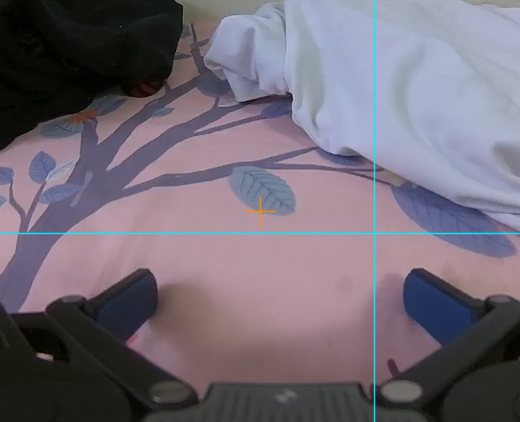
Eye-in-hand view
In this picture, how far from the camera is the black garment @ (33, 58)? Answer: About 24.0 centimetres.
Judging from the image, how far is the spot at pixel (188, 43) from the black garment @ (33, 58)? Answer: About 16.9 centimetres.
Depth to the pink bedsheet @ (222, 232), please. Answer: 19.8 centimetres from the camera.
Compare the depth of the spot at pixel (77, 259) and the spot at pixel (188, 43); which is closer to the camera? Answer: The spot at pixel (77, 259) is nearer the lens.
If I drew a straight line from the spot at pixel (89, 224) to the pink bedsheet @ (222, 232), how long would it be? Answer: About 7.5 centimetres.
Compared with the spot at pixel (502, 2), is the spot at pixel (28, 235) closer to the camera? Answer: Yes.
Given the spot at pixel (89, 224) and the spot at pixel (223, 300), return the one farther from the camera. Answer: My answer is the spot at pixel (89, 224).
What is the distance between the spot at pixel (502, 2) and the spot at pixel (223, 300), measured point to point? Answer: Estimated: 36.2 centimetres.
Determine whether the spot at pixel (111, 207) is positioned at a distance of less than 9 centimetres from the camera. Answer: No.
